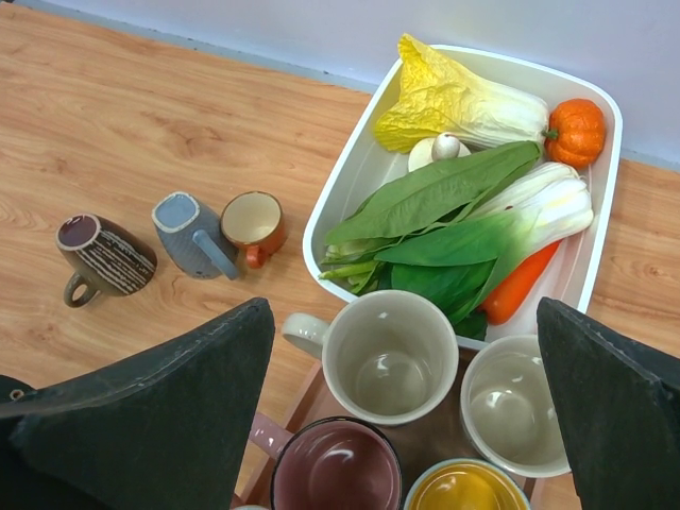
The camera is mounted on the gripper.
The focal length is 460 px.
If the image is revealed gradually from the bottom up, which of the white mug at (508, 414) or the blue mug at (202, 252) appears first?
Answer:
the white mug
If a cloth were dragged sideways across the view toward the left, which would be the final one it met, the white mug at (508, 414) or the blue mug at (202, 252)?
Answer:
the blue mug
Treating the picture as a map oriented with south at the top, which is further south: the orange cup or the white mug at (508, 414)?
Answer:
the orange cup
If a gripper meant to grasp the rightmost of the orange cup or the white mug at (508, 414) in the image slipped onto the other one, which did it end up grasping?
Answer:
the orange cup
